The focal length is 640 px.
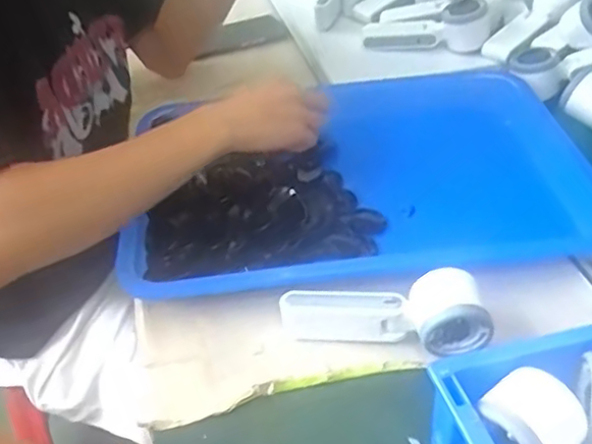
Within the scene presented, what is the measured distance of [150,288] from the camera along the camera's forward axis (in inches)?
22.70

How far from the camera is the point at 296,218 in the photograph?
2.058 feet

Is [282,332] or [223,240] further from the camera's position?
[223,240]

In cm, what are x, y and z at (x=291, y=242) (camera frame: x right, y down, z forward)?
(-0.4, 2.0, 61.5)

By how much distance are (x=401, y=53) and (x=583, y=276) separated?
40.0 cm

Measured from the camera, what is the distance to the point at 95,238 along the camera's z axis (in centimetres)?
56.6

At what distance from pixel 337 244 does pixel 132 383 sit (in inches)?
14.52

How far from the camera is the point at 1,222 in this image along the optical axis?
519 mm

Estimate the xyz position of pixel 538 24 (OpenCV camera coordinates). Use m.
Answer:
(0.321, -0.262, 0.859)

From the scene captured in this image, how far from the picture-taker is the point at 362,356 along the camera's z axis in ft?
1.742

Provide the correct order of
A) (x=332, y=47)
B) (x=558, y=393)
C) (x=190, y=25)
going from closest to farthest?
(x=558, y=393) < (x=190, y=25) < (x=332, y=47)

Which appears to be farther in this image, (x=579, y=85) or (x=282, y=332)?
(x=579, y=85)

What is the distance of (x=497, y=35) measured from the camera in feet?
2.785

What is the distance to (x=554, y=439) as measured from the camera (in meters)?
0.405

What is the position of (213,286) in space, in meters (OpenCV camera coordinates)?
(-0.074, 0.058, 0.568)

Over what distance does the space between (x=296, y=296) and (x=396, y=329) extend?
0.088 metres

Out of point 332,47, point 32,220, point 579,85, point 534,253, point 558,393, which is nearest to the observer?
point 558,393

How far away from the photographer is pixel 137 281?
58.0cm

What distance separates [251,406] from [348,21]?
2.009 ft

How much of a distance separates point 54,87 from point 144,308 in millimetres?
297

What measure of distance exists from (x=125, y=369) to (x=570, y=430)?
1.841 ft

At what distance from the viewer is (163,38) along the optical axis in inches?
32.90
